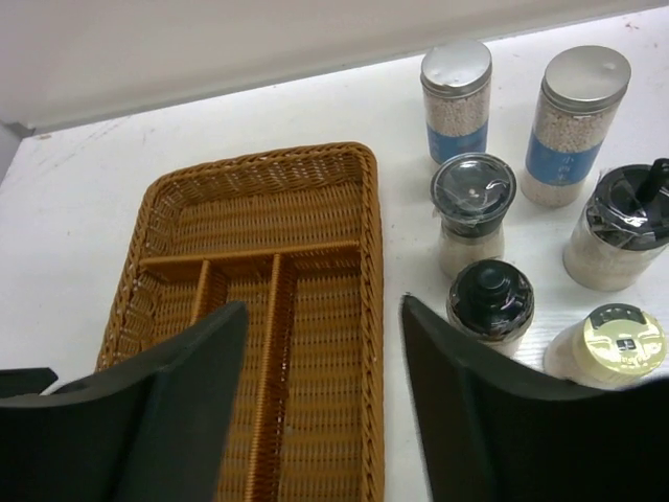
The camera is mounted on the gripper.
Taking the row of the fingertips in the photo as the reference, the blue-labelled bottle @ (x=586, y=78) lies above it.
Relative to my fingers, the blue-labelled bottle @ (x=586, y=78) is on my right.
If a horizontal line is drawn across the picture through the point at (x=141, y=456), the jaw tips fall above it.
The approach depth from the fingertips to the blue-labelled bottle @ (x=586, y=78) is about 211 millimeters.
